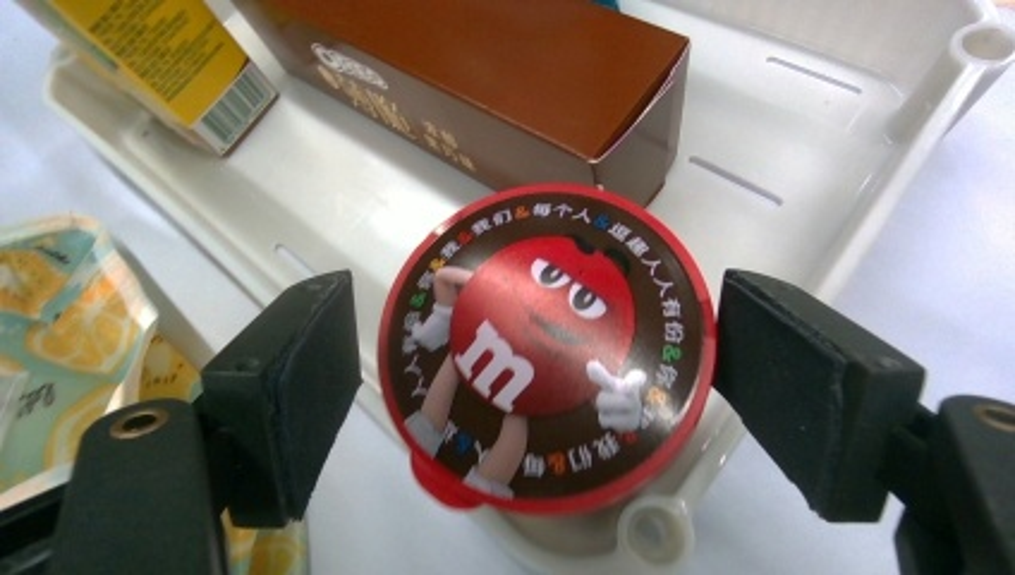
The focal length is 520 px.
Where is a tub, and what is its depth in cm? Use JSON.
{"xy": [544, 348], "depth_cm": 8.4}
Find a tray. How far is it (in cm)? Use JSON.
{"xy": [865, 132], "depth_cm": 17.9}
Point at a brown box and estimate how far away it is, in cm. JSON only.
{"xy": [479, 73], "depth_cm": 15.1}
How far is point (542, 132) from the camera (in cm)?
13.8
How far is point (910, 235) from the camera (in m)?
0.165
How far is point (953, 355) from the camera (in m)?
0.149
